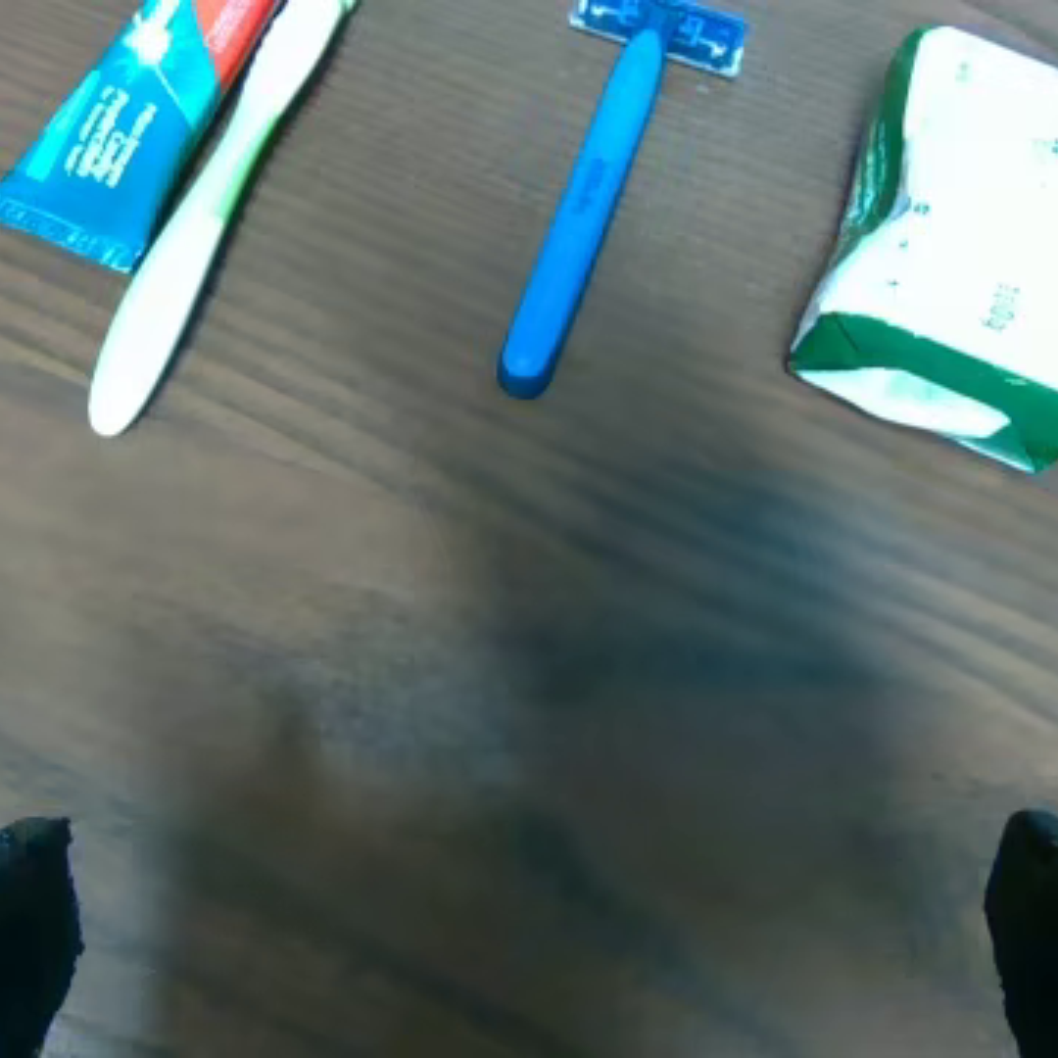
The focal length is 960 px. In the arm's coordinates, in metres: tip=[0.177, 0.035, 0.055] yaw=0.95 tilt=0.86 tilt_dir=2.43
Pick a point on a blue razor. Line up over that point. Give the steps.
Blue razor: at (606, 207)
Where the gripper would land: (462, 896)
Error right in the picture ≈ 0.027 m
Error up in the picture ≈ 0.140 m
Picture right, in the arm's axes = (cos(yaw), sin(yaw)) = (cos(0.95), sin(0.95)) = (0.582, 0.813)
Picture up, in the arm's axes = (-sin(yaw), cos(yaw)) = (-0.813, 0.582)
Move = error right × picture right + error up × picture up = 0.027 × (0.582, 0.813) + 0.140 × (-0.813, 0.582) = (-0.098, 0.103) m
Target = tip + move = (0.177, 0.035) + (-0.098, 0.103) = (0.079, 0.138) m
Distance to move = √((-0.098)² + 0.103²) = 0.142 m
Lined up before moving (within 0.02 m)? 0.142 ≥ 0.02, so no
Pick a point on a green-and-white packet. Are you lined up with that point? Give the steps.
Green-and-white packet: at (974, 263)
Where the gripper would land: (462, 896)
Error right in the picture ≈ 0.091 m
Error up in the picture ≈ 0.110 m
Picture right, in the arm's axes = (cos(yaw), sin(yaw)) = (cos(0.95), sin(0.95)) = (0.582, 0.813)
Picture up, in the arm's axes = (-sin(yaw), cos(yaw)) = (-0.813, 0.582)
Move = error right × picture right + error up × picture up = 0.091 × (0.582, 0.813) + 0.110 × (-0.813, 0.582) = (-0.036, 0.138) m
Target = tip + move = (0.177, 0.035) + (-0.036, 0.138) = (0.141, 0.173) m
Distance to move = √((-0.036)² + 0.138²) = 0.143 m
Lined up (within 0.02 m)? 0.143 ≥ 0.02, so no
